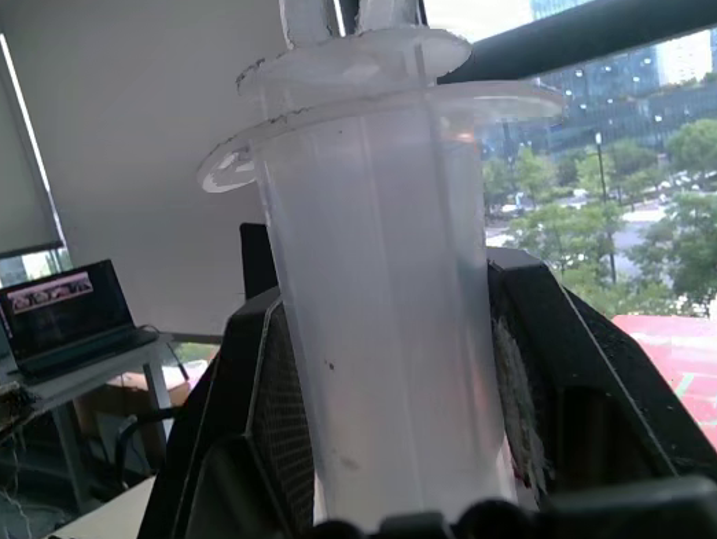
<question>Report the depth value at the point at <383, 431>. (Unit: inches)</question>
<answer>roughly 3.3 in</answer>
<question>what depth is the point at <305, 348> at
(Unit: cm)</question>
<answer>roughly 8.4 cm</answer>
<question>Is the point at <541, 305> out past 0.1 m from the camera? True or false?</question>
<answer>false</answer>
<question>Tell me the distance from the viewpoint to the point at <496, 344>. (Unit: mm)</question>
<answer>roughly 85 mm</answer>
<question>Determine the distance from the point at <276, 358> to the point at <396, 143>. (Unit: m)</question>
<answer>roughly 0.037 m</answer>
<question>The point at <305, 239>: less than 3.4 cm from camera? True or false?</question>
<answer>false</answer>
